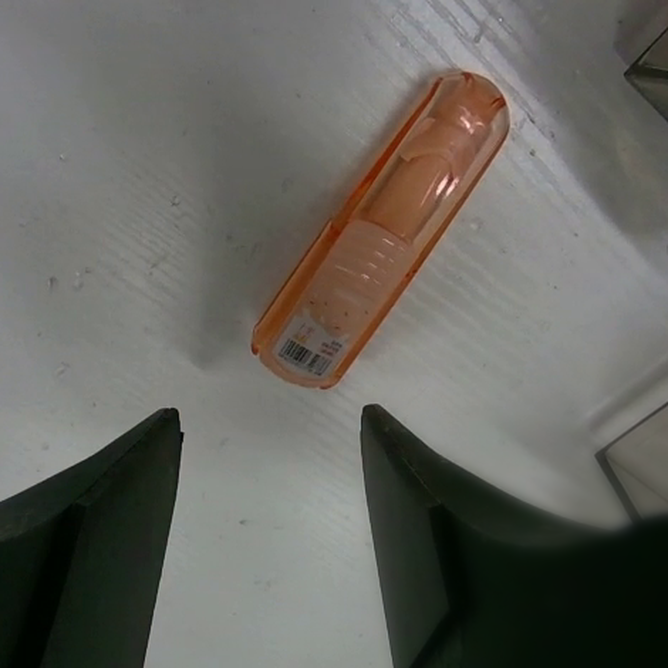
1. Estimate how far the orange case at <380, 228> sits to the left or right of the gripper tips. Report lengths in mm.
The sideways correction needed to align the end effector with the orange case at <380, 228> is 26 millimeters right.
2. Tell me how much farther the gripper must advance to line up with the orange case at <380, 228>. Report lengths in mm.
Along the gripper's pointing direction, the orange case at <380, 228> lies ahead of the fingertips by 24 millimeters.
